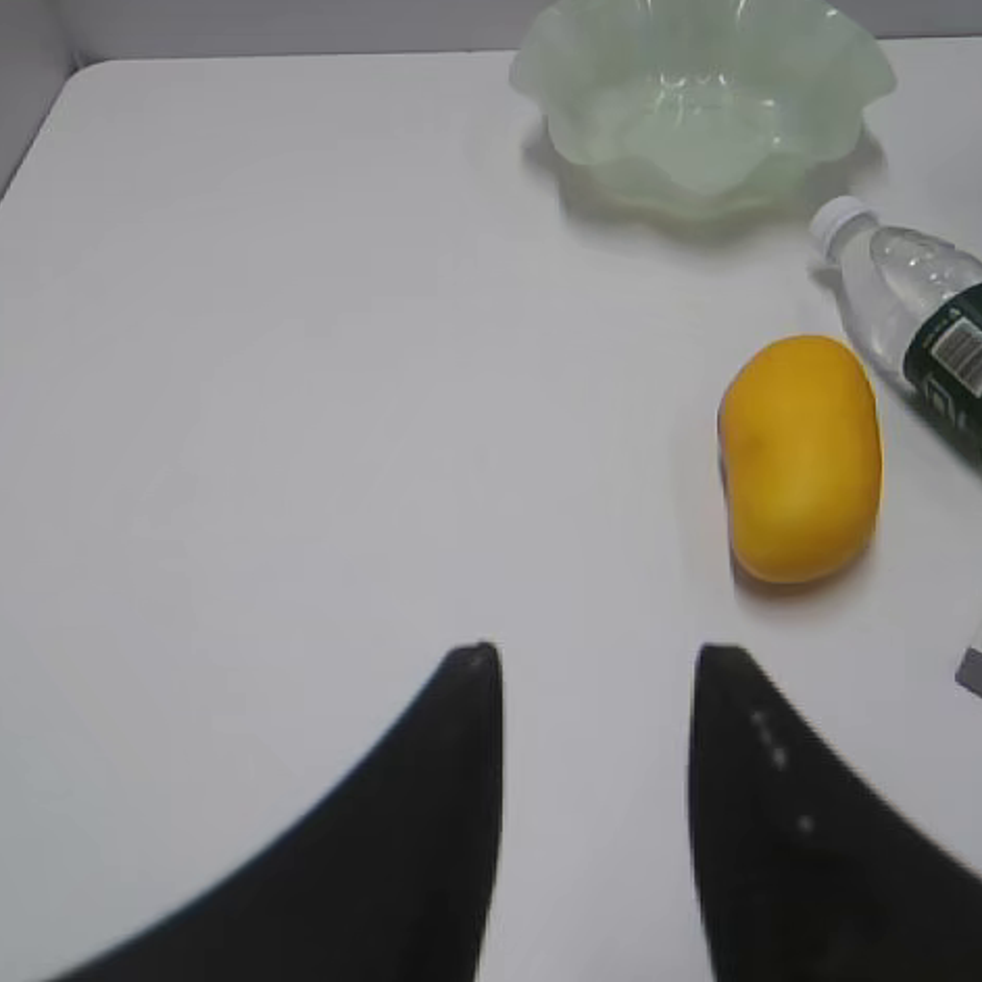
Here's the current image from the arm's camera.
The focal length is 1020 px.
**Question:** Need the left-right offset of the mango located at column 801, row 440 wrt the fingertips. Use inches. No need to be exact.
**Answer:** That's 3 in right.

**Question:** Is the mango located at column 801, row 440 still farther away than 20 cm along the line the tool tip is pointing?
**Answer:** yes

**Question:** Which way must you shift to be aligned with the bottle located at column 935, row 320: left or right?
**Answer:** Right, I think.

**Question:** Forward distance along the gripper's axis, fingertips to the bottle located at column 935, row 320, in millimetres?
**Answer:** Something like 334 mm.

